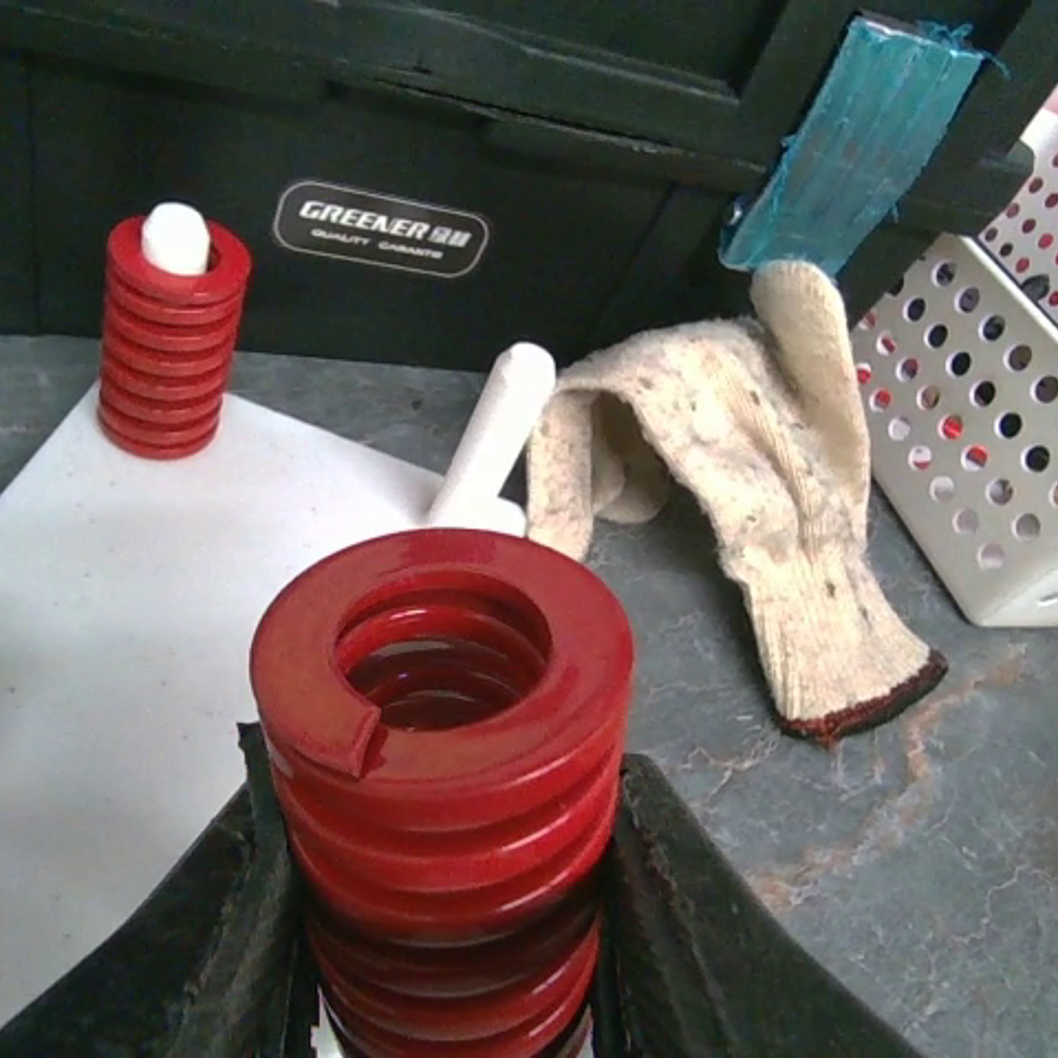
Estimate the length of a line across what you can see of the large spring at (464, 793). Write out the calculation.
Physical span ≈ 2.8 cm
Edges: (278, 793), (616, 793)
Apparent span = 616 - 278 = 338 px
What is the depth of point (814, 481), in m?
0.244
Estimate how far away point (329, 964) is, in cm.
7.8
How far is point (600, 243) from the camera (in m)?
0.256
